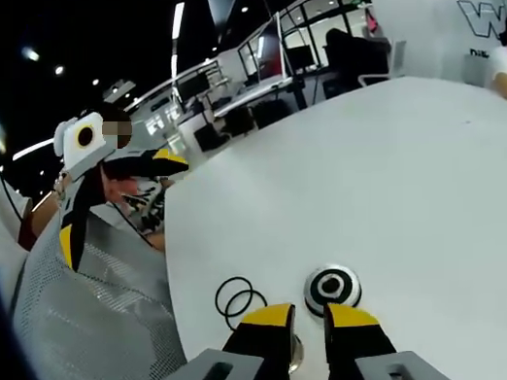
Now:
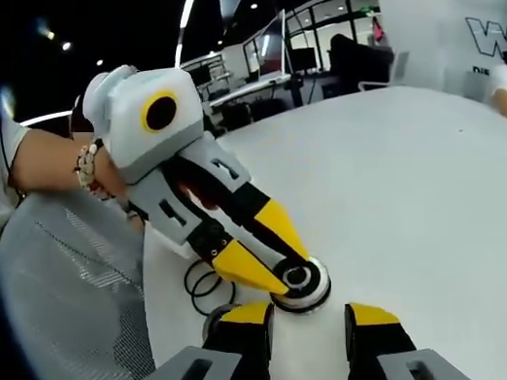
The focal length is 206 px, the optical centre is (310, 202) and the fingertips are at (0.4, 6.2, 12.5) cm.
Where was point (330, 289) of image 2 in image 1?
[361, 294]
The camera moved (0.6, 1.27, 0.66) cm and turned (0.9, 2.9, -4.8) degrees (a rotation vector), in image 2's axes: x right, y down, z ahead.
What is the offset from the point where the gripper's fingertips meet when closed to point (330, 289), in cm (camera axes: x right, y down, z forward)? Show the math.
Match in image 1: (361, 294)
Lens distortion: too large to triangulate
Depth by eye: about 13.2 cm
Right of the camera: about 1.4 cm
Down from the camera: about 5.9 cm
From the fingertips = (right, down, depth) - fingertips = (1.4, 5.9, 13.2) - (0.4, 6.2, 12.5) = (1.0, -0.3, 0.7) cm
Between the fingers? maybe
